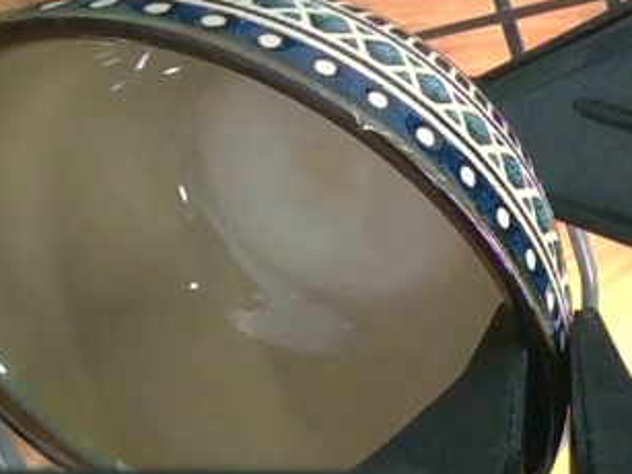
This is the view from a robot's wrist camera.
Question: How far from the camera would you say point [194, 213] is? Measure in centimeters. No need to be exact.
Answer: 17 centimeters

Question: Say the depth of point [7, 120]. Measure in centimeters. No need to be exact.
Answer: 15 centimeters

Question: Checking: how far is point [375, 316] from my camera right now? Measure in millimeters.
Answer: 170 millimeters

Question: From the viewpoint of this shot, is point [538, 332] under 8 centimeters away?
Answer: no

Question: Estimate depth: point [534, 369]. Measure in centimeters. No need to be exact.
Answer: 11 centimeters

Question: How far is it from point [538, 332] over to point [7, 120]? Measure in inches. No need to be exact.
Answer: 3 inches

